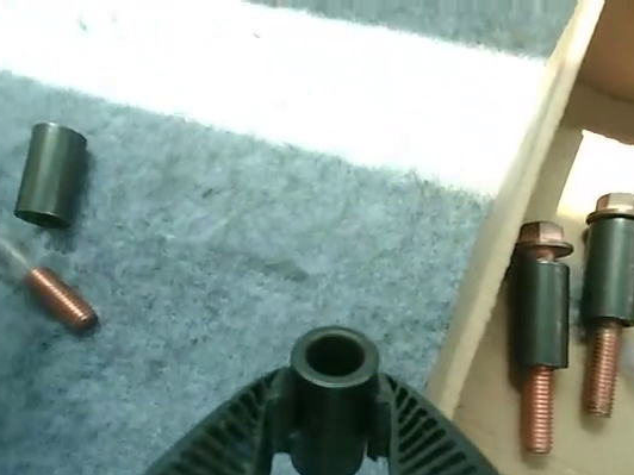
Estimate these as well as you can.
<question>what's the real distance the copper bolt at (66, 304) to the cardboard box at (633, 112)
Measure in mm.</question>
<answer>219</answer>
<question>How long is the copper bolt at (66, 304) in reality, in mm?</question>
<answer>28</answer>
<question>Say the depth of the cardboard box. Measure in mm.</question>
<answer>206</answer>
